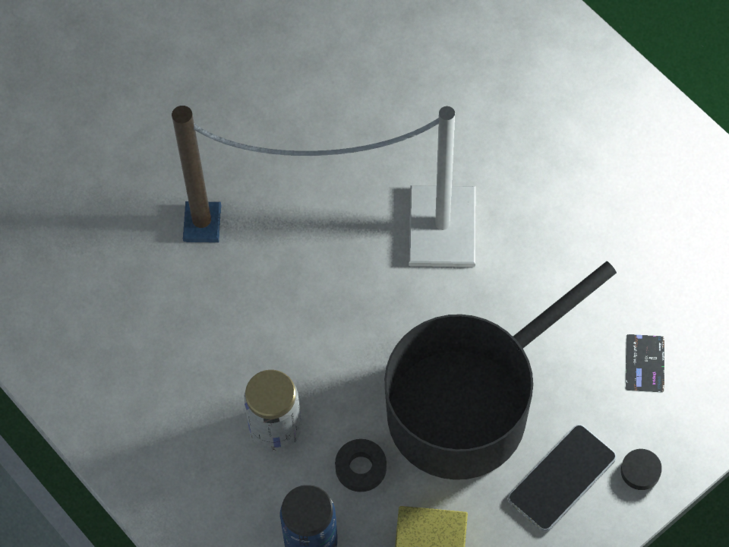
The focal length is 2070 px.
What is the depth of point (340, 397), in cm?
289.0
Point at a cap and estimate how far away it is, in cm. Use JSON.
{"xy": [641, 469], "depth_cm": 282.0}
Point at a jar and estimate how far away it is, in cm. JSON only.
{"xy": [272, 410], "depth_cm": 274.4}
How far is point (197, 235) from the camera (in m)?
2.989
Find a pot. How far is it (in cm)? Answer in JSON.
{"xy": [467, 387], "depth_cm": 288.9}
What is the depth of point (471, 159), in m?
3.054
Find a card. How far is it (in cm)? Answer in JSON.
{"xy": [645, 363], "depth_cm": 290.5}
